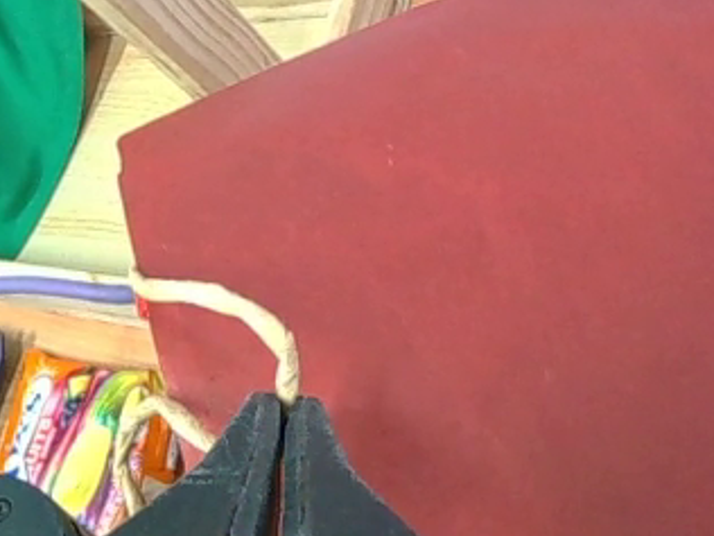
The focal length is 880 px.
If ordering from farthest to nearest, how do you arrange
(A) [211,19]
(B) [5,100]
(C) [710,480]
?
1. (B) [5,100]
2. (A) [211,19]
3. (C) [710,480]

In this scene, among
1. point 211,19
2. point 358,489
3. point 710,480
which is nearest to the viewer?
point 358,489

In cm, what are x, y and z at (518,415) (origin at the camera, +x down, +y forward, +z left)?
(3.5, 20.7, -3.8)

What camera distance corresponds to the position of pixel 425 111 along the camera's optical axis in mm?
270

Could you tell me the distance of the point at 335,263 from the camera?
0.776ft

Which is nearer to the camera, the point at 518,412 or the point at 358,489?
the point at 358,489

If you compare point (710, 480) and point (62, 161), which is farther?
point (62, 161)

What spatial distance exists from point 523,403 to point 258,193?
0.319 ft

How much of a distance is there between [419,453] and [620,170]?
102mm

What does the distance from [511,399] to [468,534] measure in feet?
0.115

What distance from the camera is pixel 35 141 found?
634mm

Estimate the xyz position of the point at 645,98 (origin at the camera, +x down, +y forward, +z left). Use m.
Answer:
(-0.050, 0.264, -0.085)

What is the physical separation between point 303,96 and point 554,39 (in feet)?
0.269

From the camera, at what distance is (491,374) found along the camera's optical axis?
21.4cm

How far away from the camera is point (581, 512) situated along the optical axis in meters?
0.193

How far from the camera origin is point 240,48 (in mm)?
442

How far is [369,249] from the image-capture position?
0.783ft

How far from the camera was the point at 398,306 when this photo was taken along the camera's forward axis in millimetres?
227

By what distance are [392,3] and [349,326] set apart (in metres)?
0.355

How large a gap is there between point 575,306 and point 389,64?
107mm

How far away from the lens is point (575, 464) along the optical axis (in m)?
0.199

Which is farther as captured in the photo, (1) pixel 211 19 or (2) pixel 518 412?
(1) pixel 211 19

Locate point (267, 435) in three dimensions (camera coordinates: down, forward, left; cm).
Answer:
(2.3, 12.1, 1.2)
